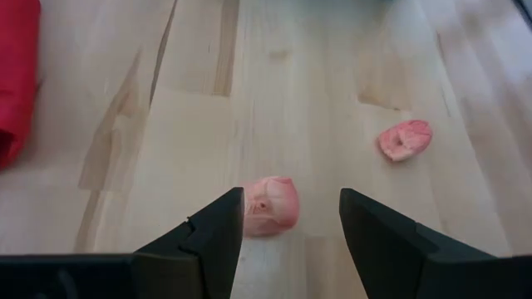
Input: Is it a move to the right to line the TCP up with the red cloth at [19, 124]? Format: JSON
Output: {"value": false}
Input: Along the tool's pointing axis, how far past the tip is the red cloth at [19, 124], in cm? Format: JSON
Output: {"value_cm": 1.9}
